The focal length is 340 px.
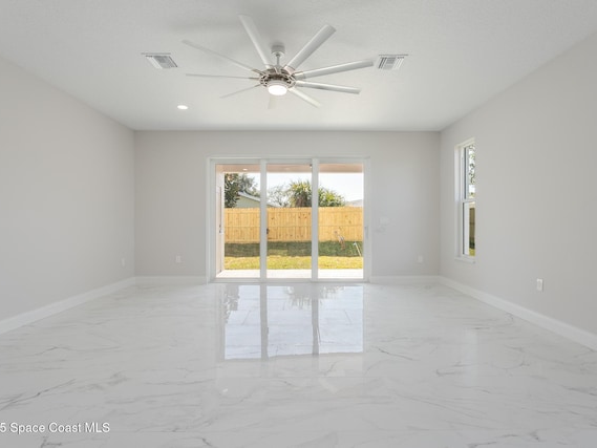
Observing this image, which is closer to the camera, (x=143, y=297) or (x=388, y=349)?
(x=388, y=349)

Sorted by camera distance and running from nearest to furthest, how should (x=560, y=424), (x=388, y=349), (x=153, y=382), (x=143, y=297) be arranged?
(x=560, y=424)
(x=153, y=382)
(x=388, y=349)
(x=143, y=297)

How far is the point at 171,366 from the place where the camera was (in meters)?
2.40

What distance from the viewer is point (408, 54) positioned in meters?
3.07

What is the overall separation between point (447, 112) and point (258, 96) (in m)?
2.63

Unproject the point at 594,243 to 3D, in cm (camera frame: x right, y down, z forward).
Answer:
(240, 16, 272)

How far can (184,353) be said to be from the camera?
265 centimetres

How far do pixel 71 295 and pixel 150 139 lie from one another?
2791 millimetres

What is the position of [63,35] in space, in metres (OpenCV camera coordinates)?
(-1.92, -1.54, 2.81)

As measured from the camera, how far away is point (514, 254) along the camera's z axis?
3.75 m

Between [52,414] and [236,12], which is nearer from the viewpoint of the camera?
[52,414]

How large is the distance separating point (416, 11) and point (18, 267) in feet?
13.7

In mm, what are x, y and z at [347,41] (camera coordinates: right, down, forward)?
(418, -1545, 2875)

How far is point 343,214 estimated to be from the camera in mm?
5841

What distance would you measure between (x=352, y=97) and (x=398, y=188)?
7.05ft

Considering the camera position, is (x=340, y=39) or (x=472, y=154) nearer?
(x=340, y=39)

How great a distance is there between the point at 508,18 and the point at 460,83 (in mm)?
1217

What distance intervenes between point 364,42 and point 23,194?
3571 millimetres

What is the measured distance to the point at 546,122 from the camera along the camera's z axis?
3.27 meters

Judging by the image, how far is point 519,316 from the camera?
3.61 m

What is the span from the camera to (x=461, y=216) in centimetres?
516

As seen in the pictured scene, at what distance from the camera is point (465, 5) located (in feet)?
7.80

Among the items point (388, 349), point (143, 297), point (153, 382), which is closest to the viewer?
point (153, 382)
